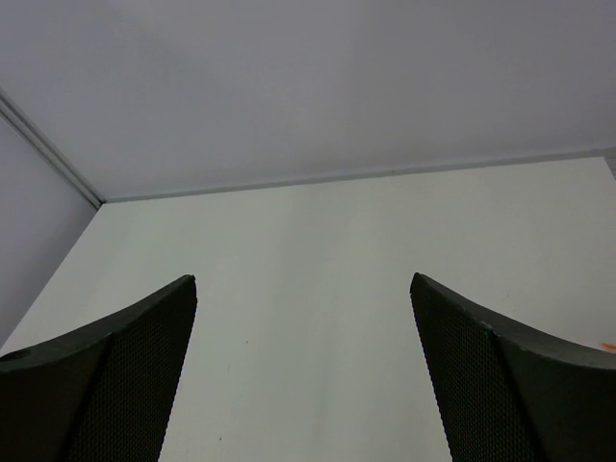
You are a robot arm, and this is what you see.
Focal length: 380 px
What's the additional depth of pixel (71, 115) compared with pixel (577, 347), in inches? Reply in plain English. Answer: Depth-wise, pixel (71, 115) exceeds pixel (577, 347) by 28.8 in.
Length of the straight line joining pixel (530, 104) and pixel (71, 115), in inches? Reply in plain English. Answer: distance from pixel (530, 104) to pixel (71, 115) is roughly 35.5 in
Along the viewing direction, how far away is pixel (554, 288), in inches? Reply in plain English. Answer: The image puts pixel (554, 288) at a depth of 19.9 in.
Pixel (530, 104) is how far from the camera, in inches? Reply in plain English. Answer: The distance from the camera to pixel (530, 104) is 24.1 in.
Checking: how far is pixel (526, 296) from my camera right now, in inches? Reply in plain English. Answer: Relative to the camera, pixel (526, 296) sits at a depth of 20.0 in.
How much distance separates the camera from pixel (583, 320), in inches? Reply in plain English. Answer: Along the camera's viewing axis, pixel (583, 320) is 18.4 in out.
